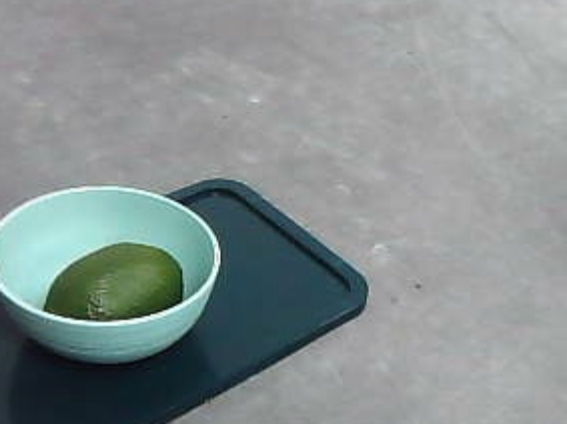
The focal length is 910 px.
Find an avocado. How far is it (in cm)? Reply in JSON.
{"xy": [123, 281], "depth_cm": 51.9}
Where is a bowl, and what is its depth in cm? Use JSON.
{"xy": [57, 229], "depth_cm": 54.3}
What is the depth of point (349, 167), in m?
0.725
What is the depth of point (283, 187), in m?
0.691
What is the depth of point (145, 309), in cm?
52.1
